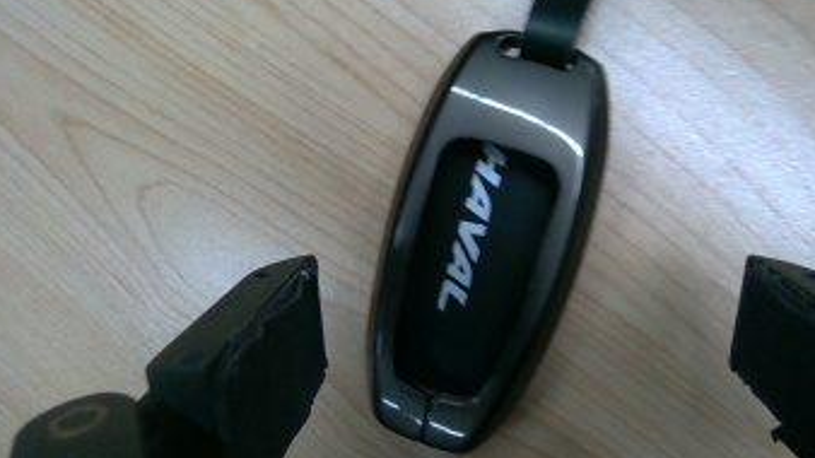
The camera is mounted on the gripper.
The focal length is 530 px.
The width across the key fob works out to 39 mm.
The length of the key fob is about 83 mm.
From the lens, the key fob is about 114 mm away.
